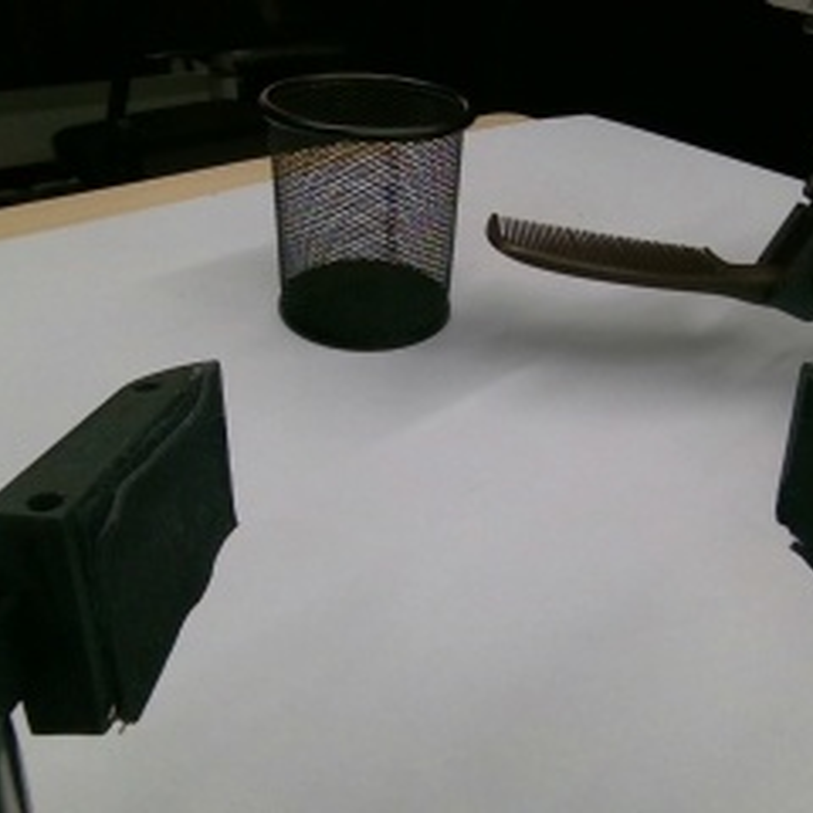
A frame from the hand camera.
Question: What length does the cup at column 343, row 289 have? Answer in a sentence.
Answer: The span of the cup at column 343, row 289 along its longest direction is 5.0 in.

Question: So how far away from us is the cup at column 343, row 289 in this picture? Answer in a sentence.
Answer: The depth of the cup at column 343, row 289 is 12.4 in.

Question: Give your best guess for how wide the cup at column 343, row 289 is. Answer in a sentence.
Answer: Edge to edge, the cup at column 343, row 289 spans 3.0 in.

